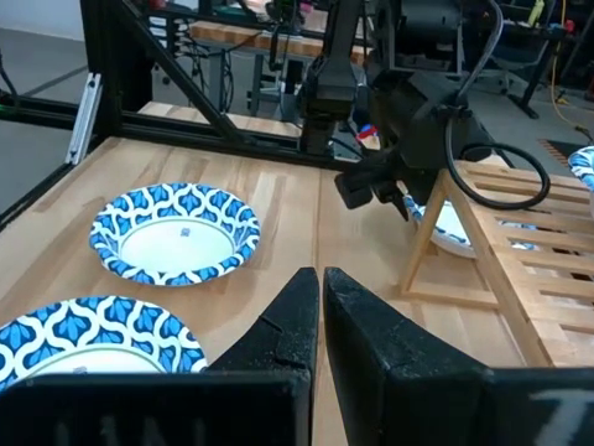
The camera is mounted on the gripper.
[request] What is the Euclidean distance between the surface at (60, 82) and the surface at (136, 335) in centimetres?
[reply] 366 cm
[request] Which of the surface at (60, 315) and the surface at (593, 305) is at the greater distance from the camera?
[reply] The surface at (60, 315)
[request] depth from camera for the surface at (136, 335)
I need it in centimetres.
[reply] 35 cm
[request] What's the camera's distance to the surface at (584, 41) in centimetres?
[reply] 449 cm
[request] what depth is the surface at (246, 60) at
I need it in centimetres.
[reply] 285 cm
